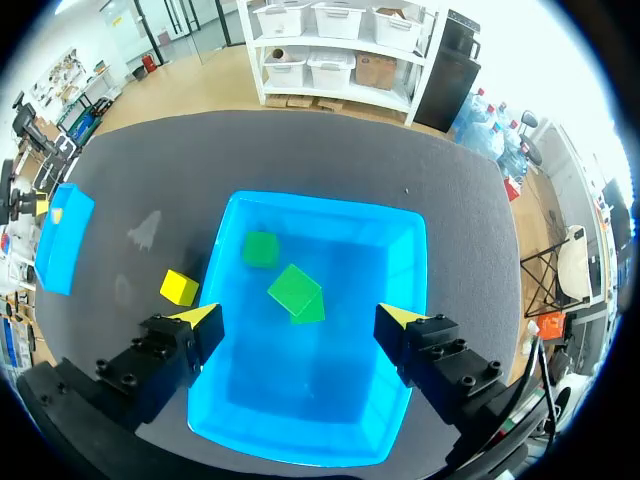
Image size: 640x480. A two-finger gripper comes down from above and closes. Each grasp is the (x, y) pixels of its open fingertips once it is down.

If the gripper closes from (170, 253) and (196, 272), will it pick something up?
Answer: No

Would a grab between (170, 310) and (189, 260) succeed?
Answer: Yes

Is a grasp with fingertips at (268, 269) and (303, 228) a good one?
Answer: No

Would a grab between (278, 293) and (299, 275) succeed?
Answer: No

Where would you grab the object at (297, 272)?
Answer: [[275, 273], [321, 311]]

